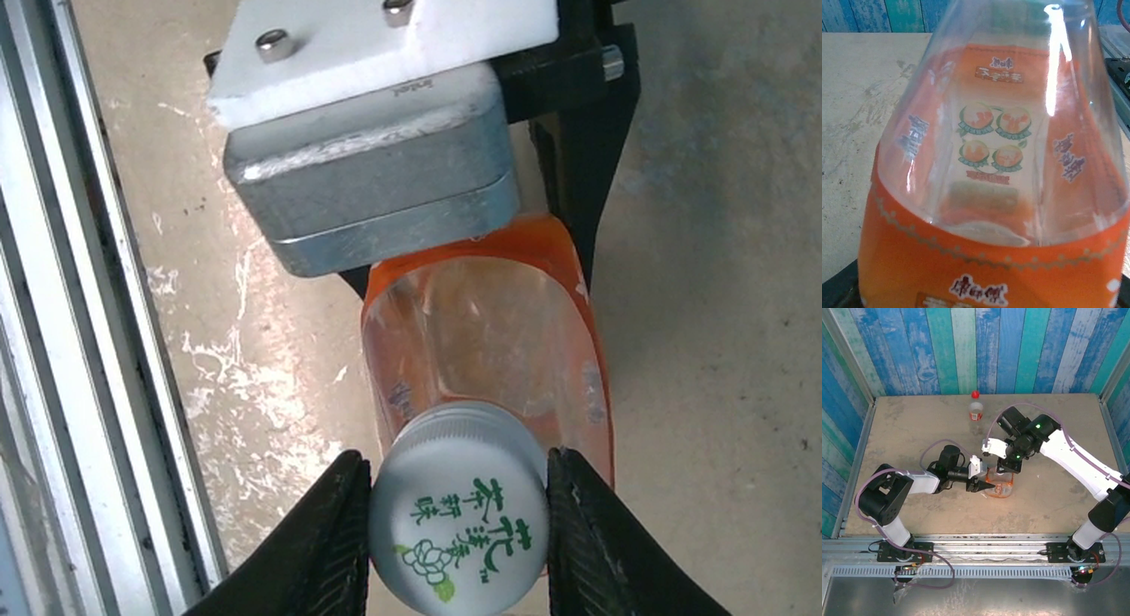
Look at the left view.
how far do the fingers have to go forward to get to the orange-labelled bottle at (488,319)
6.3 cm

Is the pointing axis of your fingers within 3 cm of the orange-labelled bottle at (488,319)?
yep

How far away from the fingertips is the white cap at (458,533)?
0.8 cm

